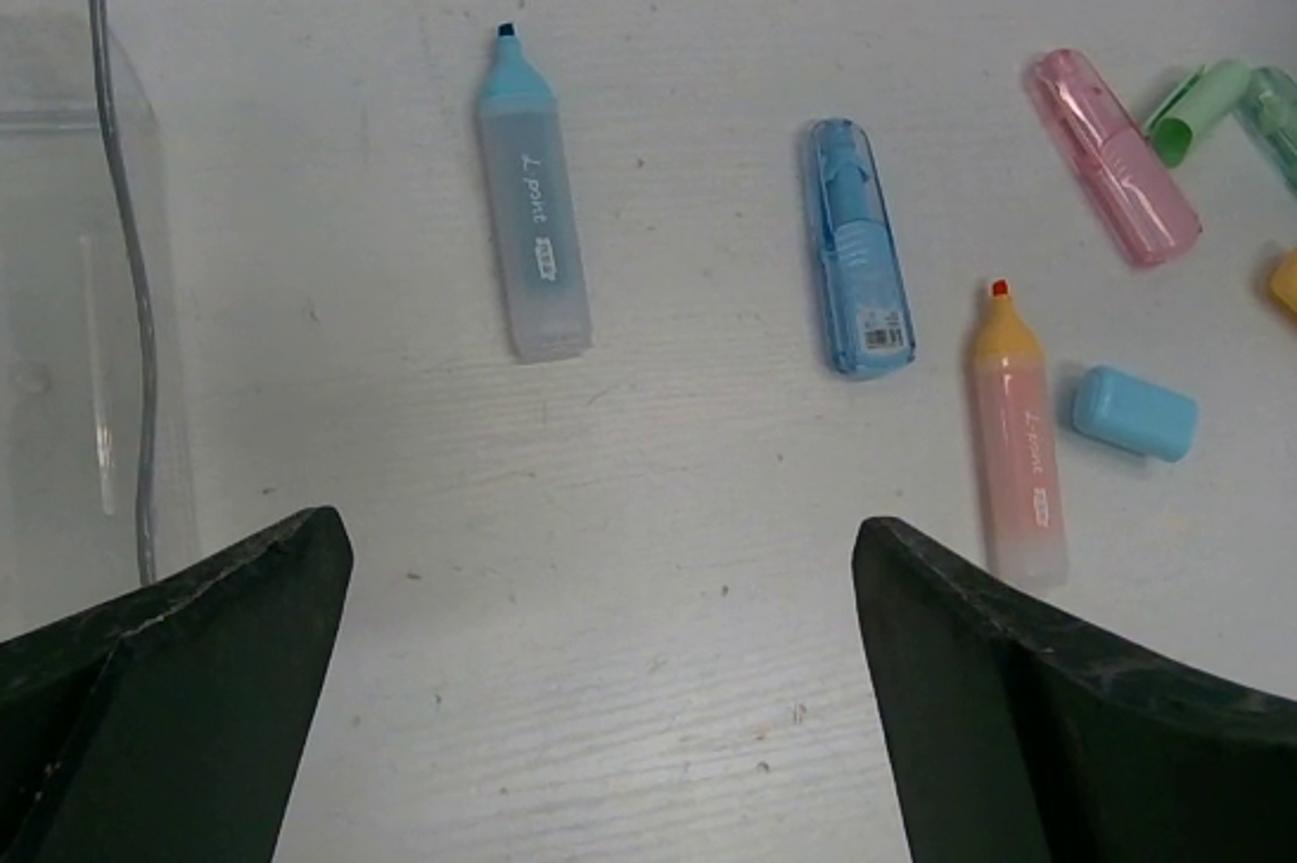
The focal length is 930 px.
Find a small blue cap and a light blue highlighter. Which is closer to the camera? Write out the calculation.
Small blue cap: pixel (1134, 413), depth ~ 31.0 cm
Light blue highlighter: pixel (532, 197), depth ~ 27.5 cm
Depths: 27.5 < 31.0
Closer to the camera: light blue highlighter
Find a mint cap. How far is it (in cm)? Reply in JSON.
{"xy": [1193, 110], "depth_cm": 32.6}
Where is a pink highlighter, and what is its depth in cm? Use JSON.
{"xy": [1016, 442], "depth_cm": 30.4}
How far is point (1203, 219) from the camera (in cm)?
34.6
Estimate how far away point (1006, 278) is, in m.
0.324
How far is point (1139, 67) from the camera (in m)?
0.346
